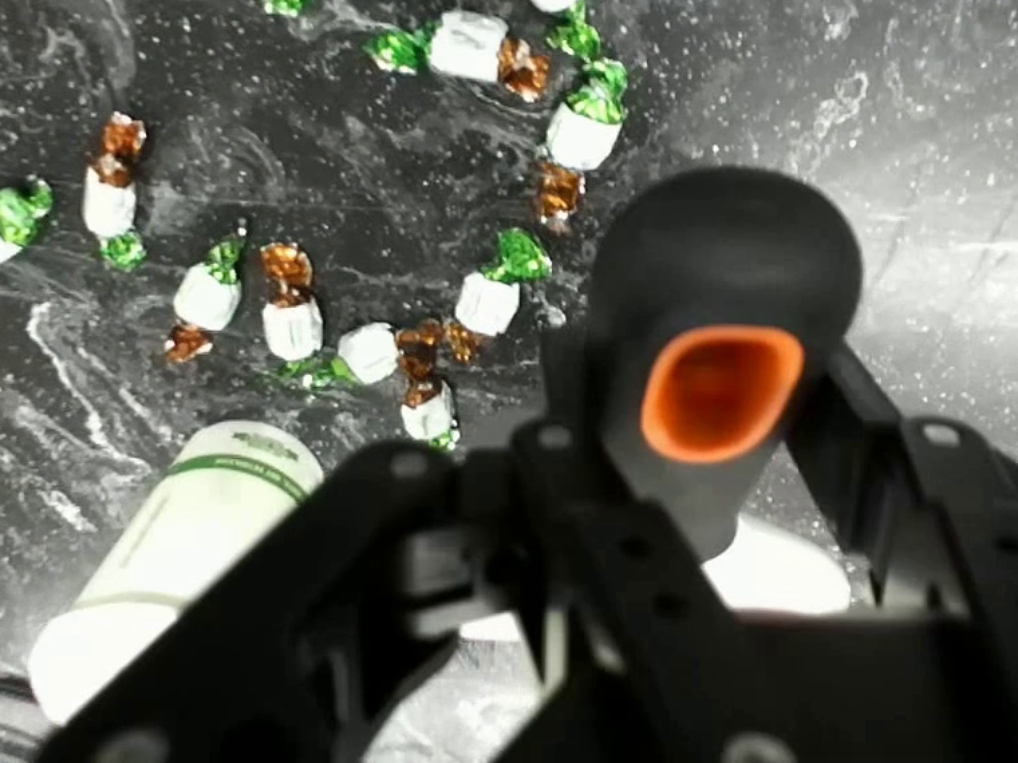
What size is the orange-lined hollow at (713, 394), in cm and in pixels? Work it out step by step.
Real span ≈ 2.2 cm
Edges: (644, 394), (792, 394)
Span in the image = 792 - 644 = 148 px
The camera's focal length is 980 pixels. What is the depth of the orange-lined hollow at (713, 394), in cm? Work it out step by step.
Distance = focal length · real span / span in the image = 980 · 2.2 / 148 = 14.6 cm
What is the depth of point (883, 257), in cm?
34.9
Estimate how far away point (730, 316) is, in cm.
13.8
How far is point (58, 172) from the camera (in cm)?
35.0
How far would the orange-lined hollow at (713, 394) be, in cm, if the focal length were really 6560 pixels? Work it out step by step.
Distance = focal length · real span / span in the image = 6560 · 2.2 / 148 = 97.5 cm
